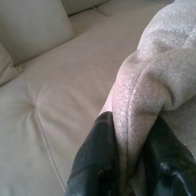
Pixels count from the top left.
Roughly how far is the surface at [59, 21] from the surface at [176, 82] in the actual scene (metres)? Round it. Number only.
0.86

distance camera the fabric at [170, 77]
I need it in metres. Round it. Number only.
0.06

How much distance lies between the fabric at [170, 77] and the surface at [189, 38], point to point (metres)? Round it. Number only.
0.03

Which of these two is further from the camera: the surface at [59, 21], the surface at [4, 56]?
surface at [59, 21]

